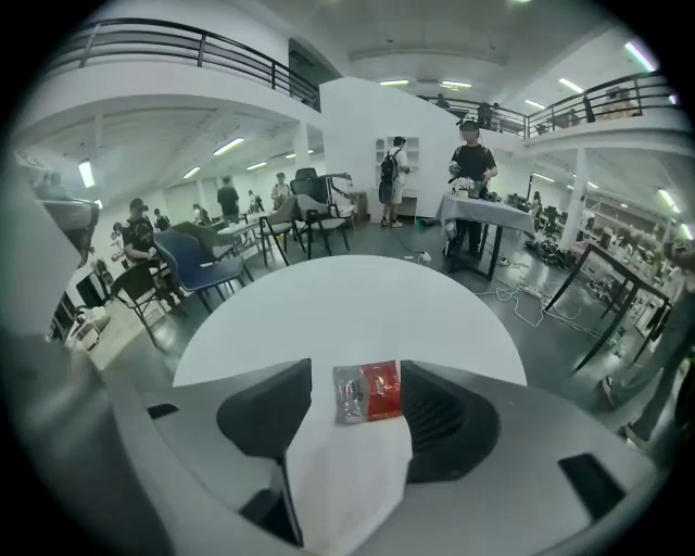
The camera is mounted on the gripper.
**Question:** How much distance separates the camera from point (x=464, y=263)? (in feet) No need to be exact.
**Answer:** ~6 feet

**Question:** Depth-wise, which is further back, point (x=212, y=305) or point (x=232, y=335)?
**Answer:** Point (x=212, y=305)

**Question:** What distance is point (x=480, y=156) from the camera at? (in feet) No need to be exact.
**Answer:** ~4 feet

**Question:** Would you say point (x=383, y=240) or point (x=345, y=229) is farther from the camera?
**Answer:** Point (x=345, y=229)

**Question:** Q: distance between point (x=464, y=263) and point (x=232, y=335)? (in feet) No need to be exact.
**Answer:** ~7 feet

